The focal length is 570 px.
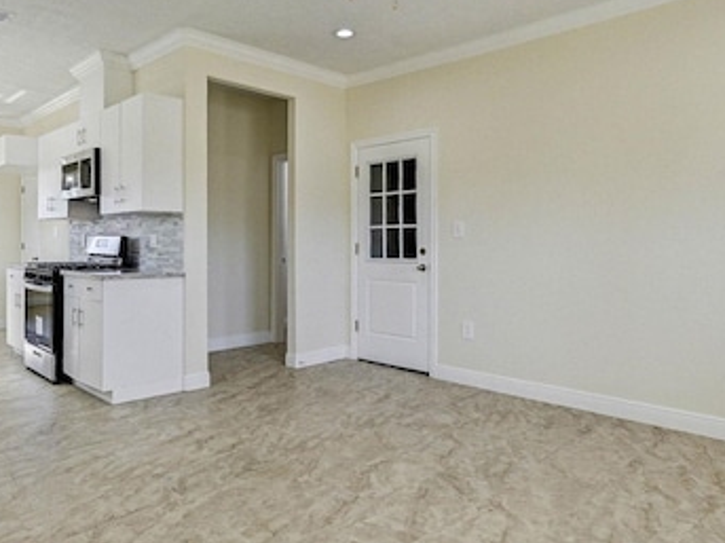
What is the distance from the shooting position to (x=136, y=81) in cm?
468

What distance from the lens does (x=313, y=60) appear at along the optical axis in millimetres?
4841

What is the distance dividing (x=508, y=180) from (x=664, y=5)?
1407 mm

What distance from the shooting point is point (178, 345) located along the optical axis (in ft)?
13.5

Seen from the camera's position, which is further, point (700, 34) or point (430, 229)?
point (430, 229)

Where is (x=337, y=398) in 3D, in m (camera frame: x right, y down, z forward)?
(-0.21, 0.91, 4.13)

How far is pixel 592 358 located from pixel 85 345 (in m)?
3.52

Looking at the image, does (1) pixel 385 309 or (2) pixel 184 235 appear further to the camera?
(1) pixel 385 309

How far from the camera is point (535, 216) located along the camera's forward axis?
4.27m

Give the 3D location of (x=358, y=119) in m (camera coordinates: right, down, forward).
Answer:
(-0.07, -1.44, 5.34)

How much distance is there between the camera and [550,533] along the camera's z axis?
2.34 m

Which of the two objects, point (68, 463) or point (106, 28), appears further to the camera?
point (106, 28)

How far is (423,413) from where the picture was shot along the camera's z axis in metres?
3.86

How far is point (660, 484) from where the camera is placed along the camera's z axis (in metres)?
2.88

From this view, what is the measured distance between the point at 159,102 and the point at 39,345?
2.29m

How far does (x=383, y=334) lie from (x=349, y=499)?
2.72 m

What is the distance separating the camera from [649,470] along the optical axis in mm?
3048

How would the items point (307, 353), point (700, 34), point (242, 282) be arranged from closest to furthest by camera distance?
1. point (700, 34)
2. point (307, 353)
3. point (242, 282)

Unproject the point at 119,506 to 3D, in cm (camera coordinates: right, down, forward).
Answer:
(-105, 100, 234)

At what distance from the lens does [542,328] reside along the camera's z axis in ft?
14.0

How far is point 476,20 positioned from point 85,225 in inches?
157

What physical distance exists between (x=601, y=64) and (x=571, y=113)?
0.34 meters

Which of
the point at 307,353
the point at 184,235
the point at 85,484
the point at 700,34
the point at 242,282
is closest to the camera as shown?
the point at 85,484
